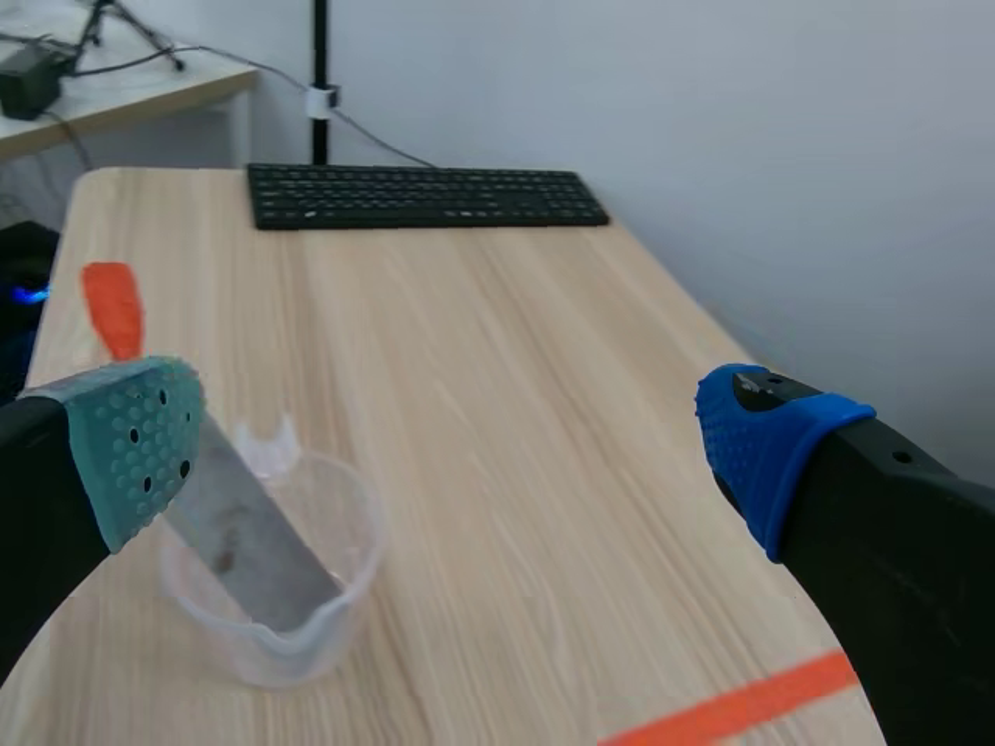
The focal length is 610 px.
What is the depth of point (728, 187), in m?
0.764
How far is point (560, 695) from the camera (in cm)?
32.1
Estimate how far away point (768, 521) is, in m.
0.095
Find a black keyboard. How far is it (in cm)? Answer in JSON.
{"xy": [296, 198], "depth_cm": 62.5}
